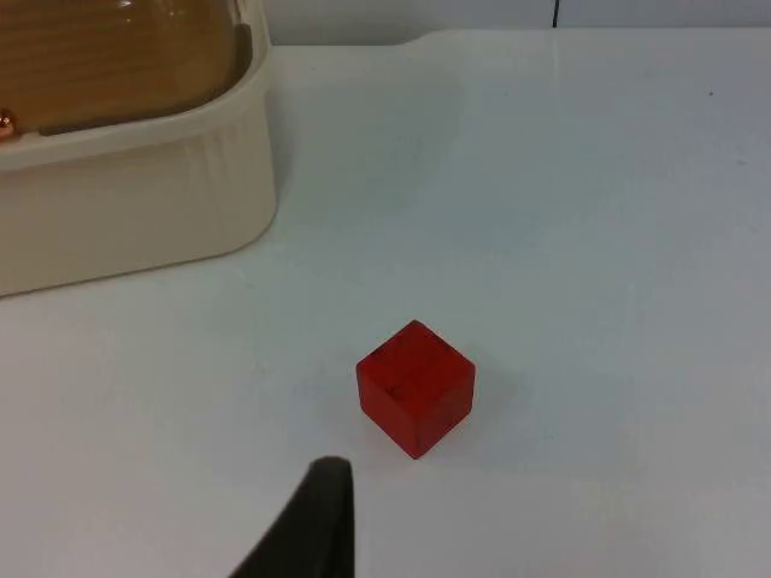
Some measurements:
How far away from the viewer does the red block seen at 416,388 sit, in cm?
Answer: ~39.9 centimetres
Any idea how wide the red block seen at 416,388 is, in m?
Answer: ~0.066 metres
